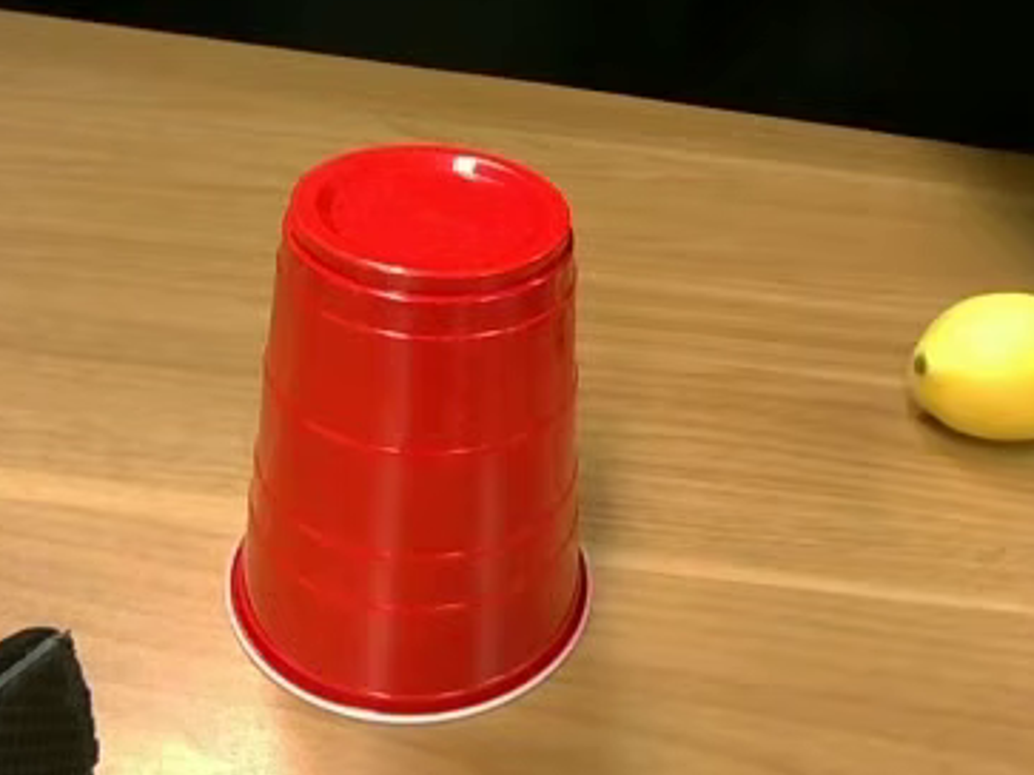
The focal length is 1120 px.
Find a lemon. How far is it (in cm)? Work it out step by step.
Pixel: (1009, 368)
Opposite edges: (1011, 294), (1011, 440)
Size in pixels = 440 − 294 = 146 px
Actual size ≈ 4.9 cm
Depth = focal length × actual size / size in pixels = 1120 × 4.9 / 146 = 37.6 cm
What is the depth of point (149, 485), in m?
0.317
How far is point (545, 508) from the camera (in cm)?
25.9
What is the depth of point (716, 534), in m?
0.330
